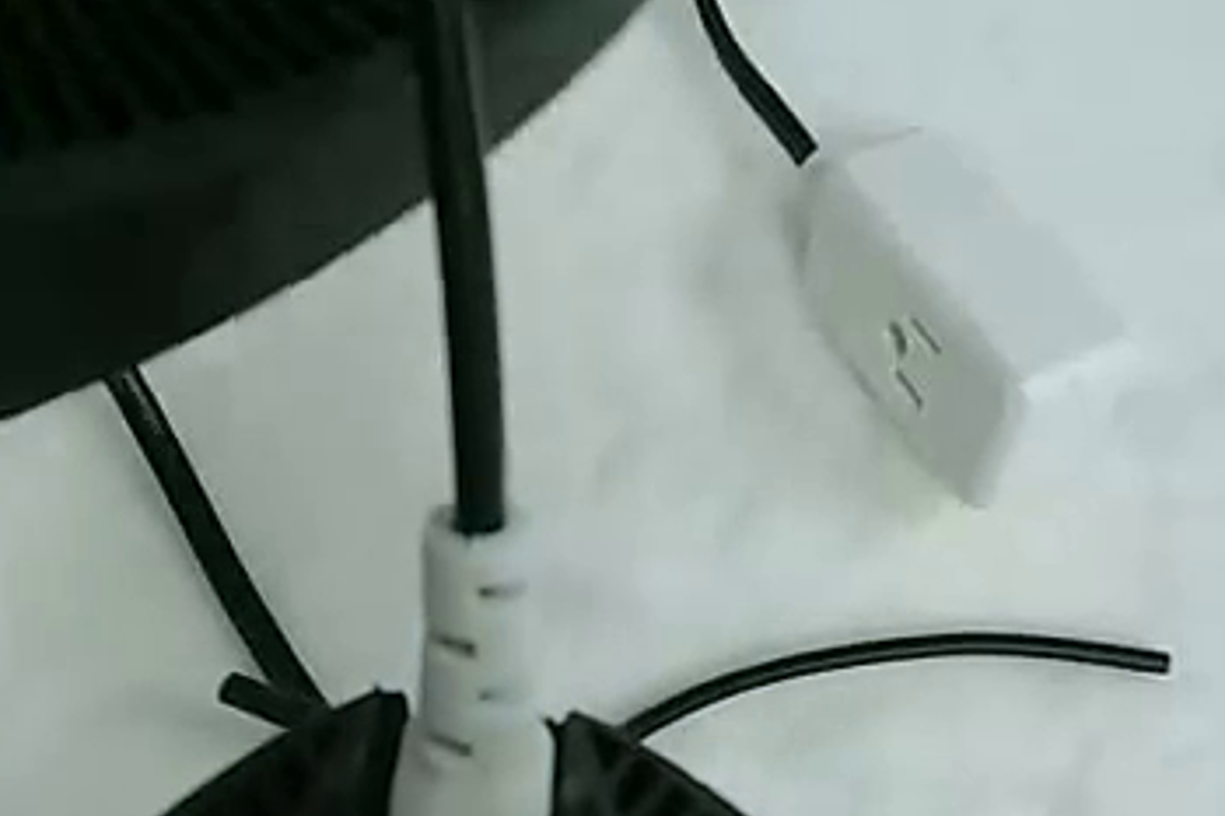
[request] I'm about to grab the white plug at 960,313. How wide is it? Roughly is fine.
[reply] 0.03 m
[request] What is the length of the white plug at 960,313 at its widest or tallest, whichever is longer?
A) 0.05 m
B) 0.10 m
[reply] A
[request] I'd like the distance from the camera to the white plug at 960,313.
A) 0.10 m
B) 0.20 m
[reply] B
